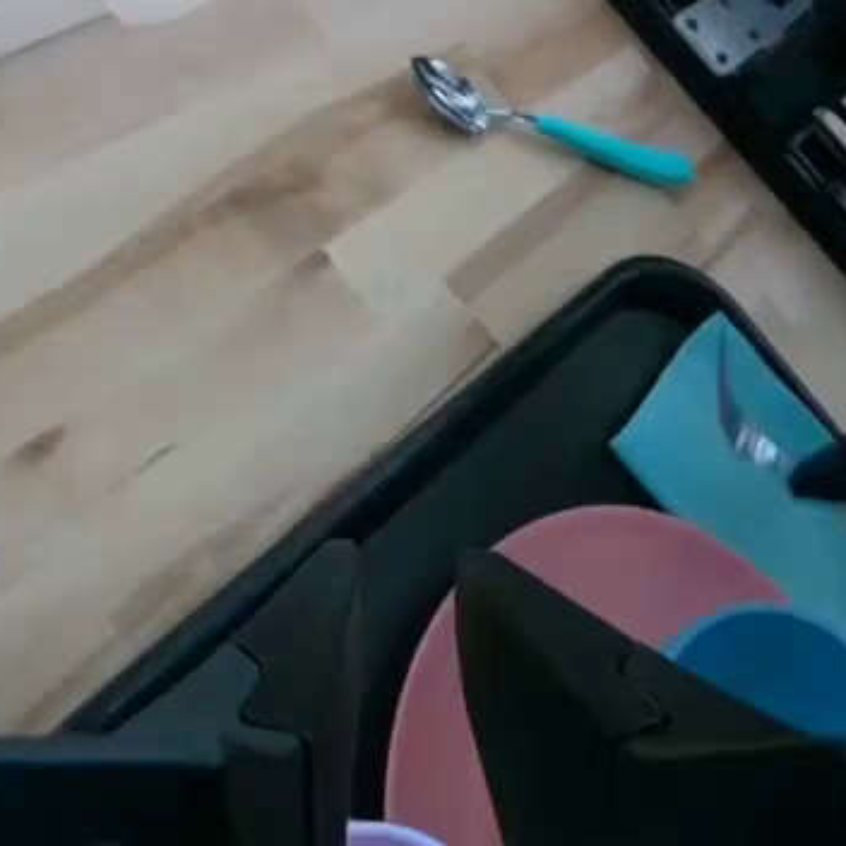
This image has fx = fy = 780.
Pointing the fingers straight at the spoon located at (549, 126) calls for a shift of 106 millimetres right and 72 millimetres up.
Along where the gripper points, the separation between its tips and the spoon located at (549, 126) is 371 millimetres.
